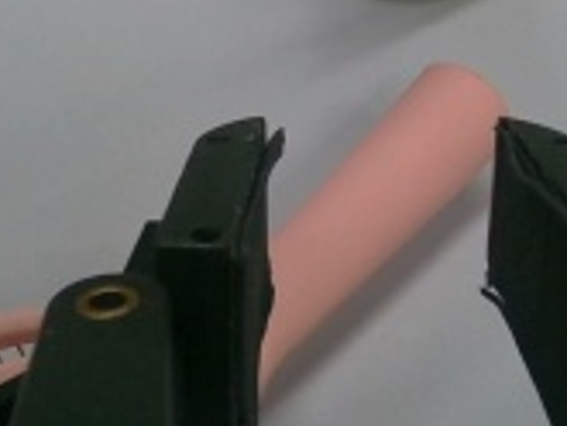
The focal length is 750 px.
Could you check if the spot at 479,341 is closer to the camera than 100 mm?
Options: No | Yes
No
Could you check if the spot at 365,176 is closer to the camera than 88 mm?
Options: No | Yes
No
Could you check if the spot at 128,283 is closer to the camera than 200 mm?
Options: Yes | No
Yes
